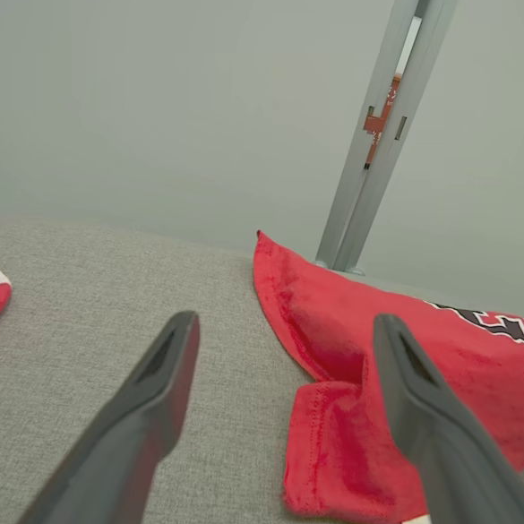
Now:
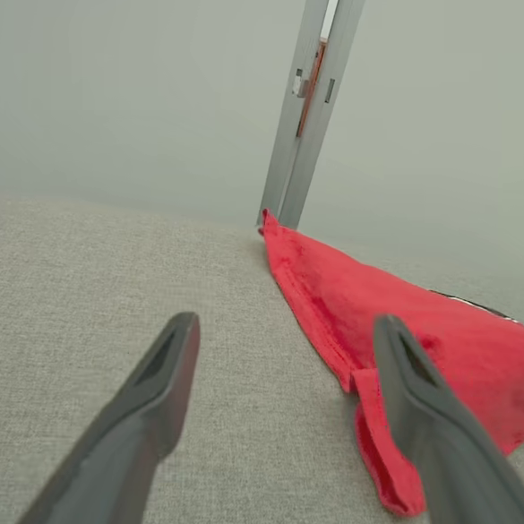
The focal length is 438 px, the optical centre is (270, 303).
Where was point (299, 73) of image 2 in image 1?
[371, 110]
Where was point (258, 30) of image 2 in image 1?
[333, 66]
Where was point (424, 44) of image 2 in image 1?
[502, 82]
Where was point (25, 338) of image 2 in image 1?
[109, 392]
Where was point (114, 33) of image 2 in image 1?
[190, 68]
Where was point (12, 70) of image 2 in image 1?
[90, 101]
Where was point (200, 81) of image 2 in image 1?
[271, 115]
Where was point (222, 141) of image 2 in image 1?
[288, 175]
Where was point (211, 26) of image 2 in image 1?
[286, 62]
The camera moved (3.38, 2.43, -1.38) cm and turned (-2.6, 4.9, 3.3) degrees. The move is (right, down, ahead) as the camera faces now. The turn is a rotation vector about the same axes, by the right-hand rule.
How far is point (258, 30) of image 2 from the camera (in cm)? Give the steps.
Same point in image 1: (333, 66)
Lens distortion: small
Without the rotation = (333, 66) rotated by (2.6, -4.9, -3.3) degrees = (282, 39)
Parallax in x = 282 - 258 = 24 px
Pixels from centre = 282 - 270 = 12 px
Depth = (focal length * move right - pixels from centre * move ahead) / parallax = (438 * 3.38 - 12 * (-1.38)) / 24 = (1480.44 - (-16.56)) / 24 = 1497 / 24 = 62.4 cm
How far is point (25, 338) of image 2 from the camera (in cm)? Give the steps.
Same point in image 1: (109, 392)
Lens distortion: small
Without the rotation = (109, 392) rotated by (2.6, -4.9, -3.3) degrees = (72, 385)
Parallax in x = 72 - 25 = 47 px
Pixels from centre = 72 - 270 = -198 px
Depth = (focal length * move right - pixels from centre * move ahead) / parallax = (438 * 3.38 - (-198) * (-1.38)) / 47 = (1480.44 - 273.24) / 47 = 1207.2 / 47 = 25.7 cm
